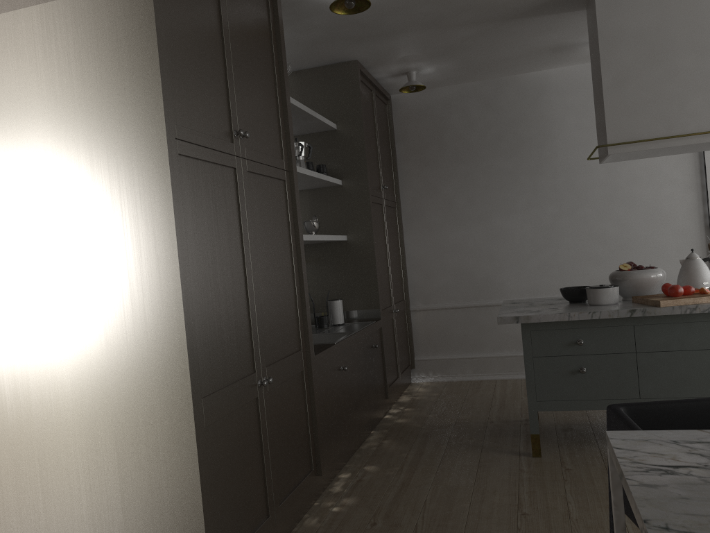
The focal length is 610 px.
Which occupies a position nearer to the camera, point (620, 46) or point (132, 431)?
point (132, 431)

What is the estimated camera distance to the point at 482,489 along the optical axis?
273 cm

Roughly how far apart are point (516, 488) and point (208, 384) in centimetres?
153

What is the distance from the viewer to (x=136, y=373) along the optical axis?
6.01 ft

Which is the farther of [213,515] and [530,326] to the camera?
[530,326]

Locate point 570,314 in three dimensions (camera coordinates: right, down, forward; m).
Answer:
(1.02, 0.22, 2.91)

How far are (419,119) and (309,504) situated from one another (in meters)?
3.30

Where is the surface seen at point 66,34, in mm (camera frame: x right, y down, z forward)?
(-868, -697, 1849)

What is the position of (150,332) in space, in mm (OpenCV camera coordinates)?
(-604, 195, 1813)

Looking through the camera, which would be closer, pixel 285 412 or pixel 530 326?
pixel 285 412

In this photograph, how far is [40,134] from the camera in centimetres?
189

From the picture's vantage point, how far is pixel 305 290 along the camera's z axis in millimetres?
2757

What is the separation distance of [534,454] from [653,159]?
104 inches

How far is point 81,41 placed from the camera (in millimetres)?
1835

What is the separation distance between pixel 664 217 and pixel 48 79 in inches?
165

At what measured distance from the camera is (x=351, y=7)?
2890 millimetres

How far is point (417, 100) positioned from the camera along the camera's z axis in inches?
197

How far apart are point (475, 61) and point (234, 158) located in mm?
2697

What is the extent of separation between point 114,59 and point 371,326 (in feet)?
7.87

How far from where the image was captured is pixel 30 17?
6.17ft

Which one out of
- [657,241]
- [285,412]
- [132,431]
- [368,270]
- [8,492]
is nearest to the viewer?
[132,431]

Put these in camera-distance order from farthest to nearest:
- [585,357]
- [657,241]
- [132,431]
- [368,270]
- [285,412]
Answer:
[657,241] > [368,270] > [585,357] > [285,412] > [132,431]

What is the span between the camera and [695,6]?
304 cm
